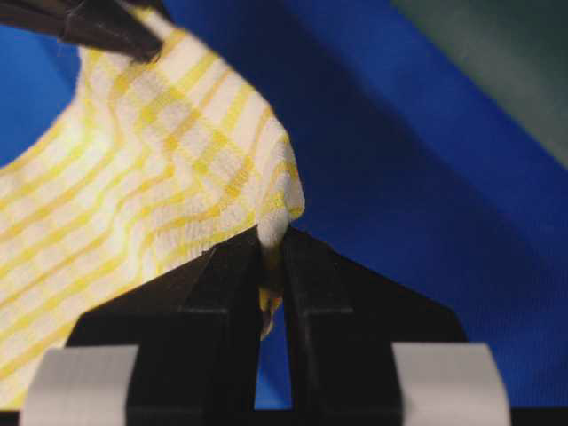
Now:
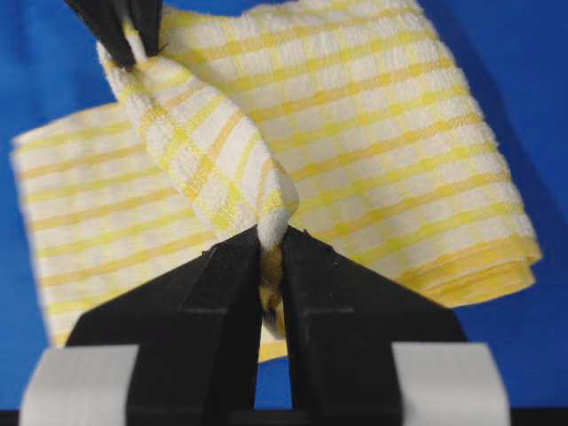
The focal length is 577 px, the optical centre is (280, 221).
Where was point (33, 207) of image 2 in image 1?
out of view
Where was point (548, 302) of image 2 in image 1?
out of view
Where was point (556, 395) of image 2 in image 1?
out of view
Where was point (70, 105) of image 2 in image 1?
out of view
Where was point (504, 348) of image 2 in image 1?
out of view
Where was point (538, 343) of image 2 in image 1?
out of view
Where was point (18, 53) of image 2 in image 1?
out of view
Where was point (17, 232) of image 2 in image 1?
out of view
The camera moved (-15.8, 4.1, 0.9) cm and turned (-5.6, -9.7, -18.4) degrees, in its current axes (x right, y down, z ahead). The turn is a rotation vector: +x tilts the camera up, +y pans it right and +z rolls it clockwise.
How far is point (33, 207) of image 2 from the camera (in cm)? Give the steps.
In image 1: out of view, so can't triangulate
Depth by eye ≈ 26.7 cm
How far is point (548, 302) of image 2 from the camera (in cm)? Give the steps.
In image 1: out of view, so can't triangulate
Depth by eye ≈ 22.1 cm
